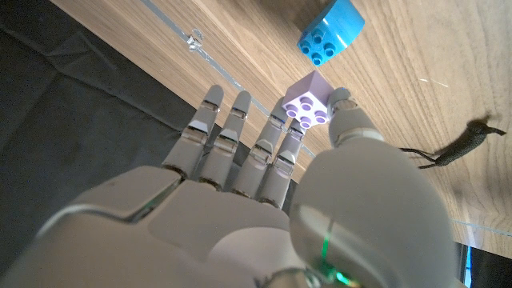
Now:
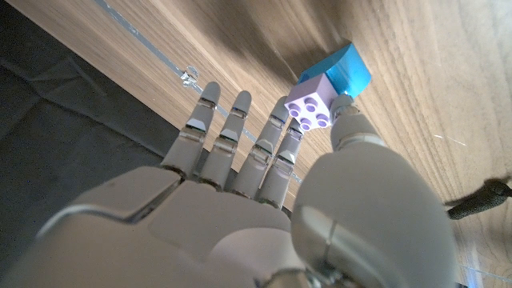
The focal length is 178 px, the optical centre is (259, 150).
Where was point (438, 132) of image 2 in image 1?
[423, 75]
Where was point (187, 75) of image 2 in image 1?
[193, 39]
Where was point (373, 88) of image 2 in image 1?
[363, 34]
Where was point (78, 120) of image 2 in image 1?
[93, 93]
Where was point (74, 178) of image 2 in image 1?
[95, 147]
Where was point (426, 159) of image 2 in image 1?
[415, 106]
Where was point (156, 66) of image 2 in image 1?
[163, 32]
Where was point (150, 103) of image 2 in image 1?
[158, 75]
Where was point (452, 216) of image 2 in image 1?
[439, 163]
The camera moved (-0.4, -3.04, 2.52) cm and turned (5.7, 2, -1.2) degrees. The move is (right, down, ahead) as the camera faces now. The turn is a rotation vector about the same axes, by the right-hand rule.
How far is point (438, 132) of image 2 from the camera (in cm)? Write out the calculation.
Same point in image 1: (423, 75)
Lens distortion: small, but non-square pixels can throw off triangulation
Estimated depth ≈ 15.4 cm
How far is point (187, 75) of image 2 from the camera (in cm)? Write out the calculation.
Same point in image 1: (193, 39)
Lens distortion: small, but non-square pixels can throw off triangulation
Estimated depth ≈ 24.9 cm
